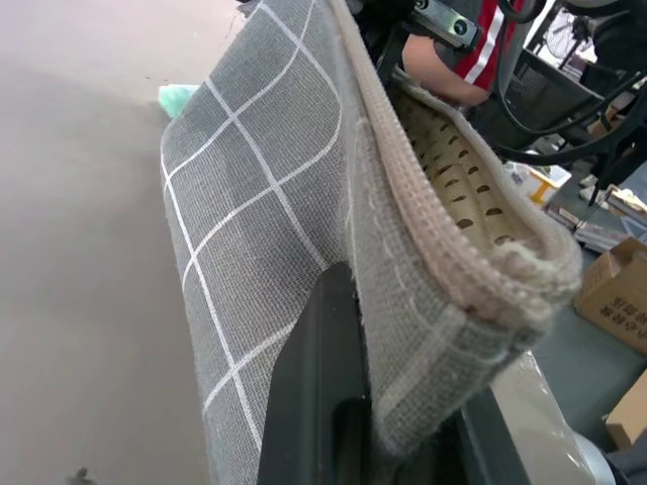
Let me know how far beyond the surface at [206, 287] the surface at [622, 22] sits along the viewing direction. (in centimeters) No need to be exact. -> ~12cm
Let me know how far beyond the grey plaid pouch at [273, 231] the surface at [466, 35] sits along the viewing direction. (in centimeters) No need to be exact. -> ~4cm
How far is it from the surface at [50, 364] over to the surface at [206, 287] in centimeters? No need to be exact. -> ~5cm
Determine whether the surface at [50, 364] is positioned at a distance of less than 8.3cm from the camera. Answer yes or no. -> No
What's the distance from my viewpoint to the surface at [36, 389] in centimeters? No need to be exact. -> ~11cm
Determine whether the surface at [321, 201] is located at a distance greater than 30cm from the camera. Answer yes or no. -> No
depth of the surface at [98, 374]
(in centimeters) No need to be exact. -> ~11cm
